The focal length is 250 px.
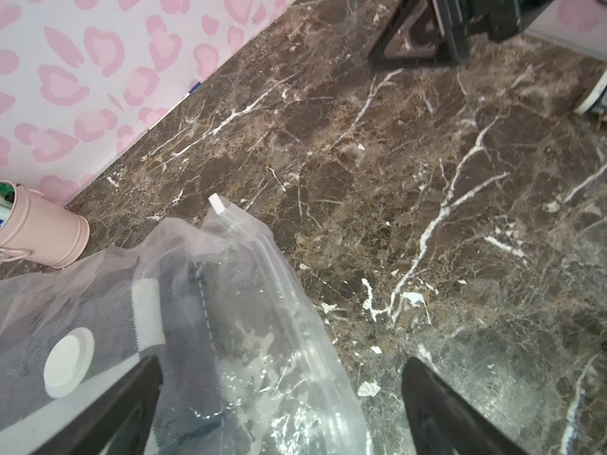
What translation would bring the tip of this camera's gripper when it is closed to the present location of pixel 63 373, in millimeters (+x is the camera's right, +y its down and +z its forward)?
(-205, 72, 111)

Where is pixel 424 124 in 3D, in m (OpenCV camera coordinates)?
(0.172, -0.139, 0.387)

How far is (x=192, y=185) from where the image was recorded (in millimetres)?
408

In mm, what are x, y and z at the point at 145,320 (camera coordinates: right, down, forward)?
(-159, 88, 240)

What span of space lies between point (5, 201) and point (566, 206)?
27.37 inches

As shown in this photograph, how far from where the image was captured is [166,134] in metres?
0.46

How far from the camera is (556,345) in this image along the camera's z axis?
0.28 metres

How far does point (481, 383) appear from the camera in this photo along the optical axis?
273 mm

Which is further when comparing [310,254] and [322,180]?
[322,180]

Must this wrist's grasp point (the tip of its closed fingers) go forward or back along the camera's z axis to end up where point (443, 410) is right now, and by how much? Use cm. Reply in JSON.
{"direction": "back", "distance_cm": 2.1}

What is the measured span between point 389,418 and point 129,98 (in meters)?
0.60

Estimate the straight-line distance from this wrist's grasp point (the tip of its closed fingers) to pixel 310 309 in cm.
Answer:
22.1

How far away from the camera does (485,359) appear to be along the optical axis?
28.0 centimetres

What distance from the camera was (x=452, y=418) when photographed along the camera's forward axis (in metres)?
0.07

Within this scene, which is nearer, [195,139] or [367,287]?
[367,287]

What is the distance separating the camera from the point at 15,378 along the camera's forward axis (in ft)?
0.73

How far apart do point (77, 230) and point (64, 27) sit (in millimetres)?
281

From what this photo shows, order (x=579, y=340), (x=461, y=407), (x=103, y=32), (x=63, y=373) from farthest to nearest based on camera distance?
1. (x=103, y=32)
2. (x=579, y=340)
3. (x=63, y=373)
4. (x=461, y=407)

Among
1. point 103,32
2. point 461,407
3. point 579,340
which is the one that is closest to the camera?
point 461,407

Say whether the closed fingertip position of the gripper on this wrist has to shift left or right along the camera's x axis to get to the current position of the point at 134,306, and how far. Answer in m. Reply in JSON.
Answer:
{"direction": "left", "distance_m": 0.164}

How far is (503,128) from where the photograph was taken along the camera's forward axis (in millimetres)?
369

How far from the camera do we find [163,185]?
416 millimetres

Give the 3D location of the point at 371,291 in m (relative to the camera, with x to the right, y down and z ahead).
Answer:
(0.079, 0.072, 0.315)

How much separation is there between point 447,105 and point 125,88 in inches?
20.91

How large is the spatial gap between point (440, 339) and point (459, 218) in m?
0.14

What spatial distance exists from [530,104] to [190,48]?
551mm

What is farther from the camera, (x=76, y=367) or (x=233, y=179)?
(x=233, y=179)
